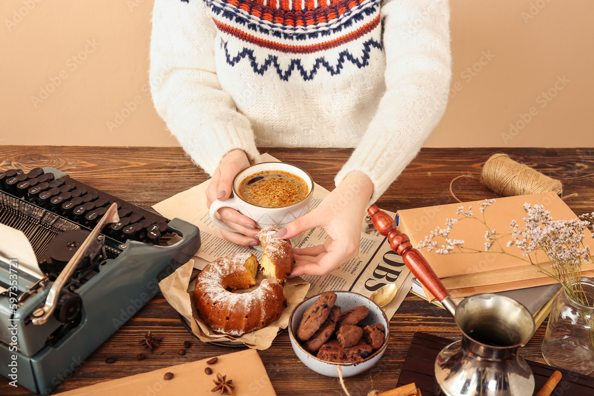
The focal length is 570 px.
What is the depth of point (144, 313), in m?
0.684
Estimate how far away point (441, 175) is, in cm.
93.1
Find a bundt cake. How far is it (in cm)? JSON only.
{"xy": [236, 304], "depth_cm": 65.0}
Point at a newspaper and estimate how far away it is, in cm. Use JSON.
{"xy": [340, 279], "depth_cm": 73.8}
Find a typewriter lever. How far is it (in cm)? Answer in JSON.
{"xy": [70, 267], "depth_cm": 59.8}
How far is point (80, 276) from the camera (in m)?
0.629
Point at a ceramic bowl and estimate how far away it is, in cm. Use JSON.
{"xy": [344, 305], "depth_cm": 66.0}
